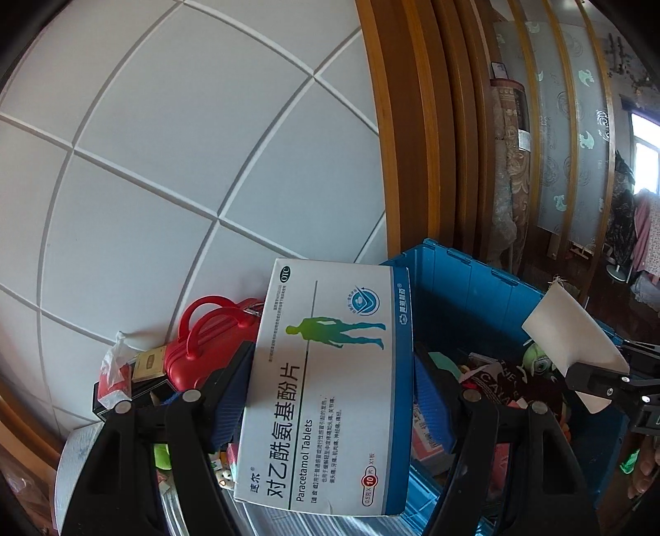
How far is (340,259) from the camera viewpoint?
74.4 cm

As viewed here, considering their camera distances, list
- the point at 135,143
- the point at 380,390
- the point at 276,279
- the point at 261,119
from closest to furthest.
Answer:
the point at 380,390, the point at 276,279, the point at 135,143, the point at 261,119

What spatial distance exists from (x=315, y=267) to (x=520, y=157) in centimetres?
117.0

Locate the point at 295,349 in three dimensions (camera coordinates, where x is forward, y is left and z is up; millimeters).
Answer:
(106, 15, -30)

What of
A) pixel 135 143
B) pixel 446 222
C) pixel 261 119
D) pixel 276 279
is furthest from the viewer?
pixel 446 222

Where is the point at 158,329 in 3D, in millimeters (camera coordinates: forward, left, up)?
(542, 444, -130)

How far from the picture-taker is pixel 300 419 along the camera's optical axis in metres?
0.090

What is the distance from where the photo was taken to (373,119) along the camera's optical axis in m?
0.600

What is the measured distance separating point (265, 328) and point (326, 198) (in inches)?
22.78

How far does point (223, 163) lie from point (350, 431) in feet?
1.820

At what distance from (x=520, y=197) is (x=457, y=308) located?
30.30 inches

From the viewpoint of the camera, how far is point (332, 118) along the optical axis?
547 mm

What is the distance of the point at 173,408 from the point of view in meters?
0.064

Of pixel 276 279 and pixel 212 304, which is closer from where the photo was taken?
pixel 276 279

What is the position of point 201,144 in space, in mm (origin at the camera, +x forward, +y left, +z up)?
(435, 272, 288)

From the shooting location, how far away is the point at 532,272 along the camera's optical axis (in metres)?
1.132

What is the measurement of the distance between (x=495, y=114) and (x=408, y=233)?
0.669 m

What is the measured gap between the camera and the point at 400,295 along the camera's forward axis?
0.121m

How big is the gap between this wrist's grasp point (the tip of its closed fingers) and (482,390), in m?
0.337

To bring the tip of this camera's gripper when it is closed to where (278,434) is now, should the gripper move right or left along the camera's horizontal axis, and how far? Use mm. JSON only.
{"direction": "left", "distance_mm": 20}

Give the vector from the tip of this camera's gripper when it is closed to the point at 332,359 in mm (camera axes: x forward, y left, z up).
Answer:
(-26, -1, 1)

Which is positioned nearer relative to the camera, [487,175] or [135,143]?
[135,143]

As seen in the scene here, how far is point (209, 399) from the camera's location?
0.236 ft

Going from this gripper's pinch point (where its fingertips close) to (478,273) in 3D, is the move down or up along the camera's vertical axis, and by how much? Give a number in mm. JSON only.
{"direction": "up", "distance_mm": 47}

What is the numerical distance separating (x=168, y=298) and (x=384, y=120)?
2.247 feet

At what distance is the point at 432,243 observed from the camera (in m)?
0.553

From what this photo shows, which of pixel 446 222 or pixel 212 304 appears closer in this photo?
pixel 212 304
